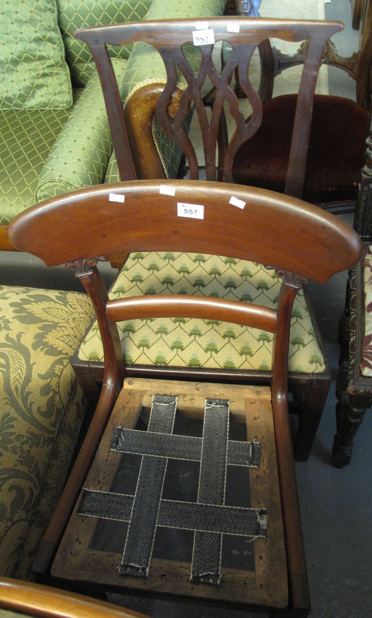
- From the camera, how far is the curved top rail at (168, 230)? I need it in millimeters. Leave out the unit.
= 921
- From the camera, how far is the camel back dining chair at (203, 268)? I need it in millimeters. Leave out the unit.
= 1208
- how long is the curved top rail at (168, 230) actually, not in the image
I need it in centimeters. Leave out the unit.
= 49.1
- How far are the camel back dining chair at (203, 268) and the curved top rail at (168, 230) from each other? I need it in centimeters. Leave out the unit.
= 29.5
